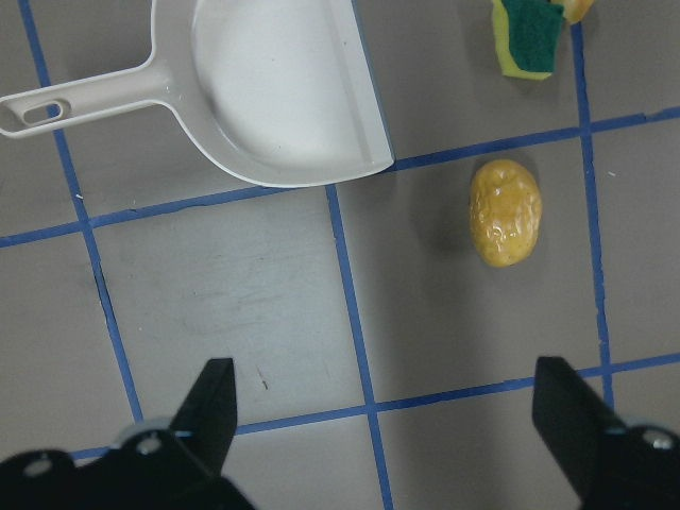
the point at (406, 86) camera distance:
46.3 centimeters
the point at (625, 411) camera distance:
48.8 centimeters
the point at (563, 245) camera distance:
47.7 centimeters
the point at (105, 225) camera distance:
48.1 centimeters
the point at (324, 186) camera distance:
47.3 centimeters
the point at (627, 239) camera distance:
47.4 centimeters
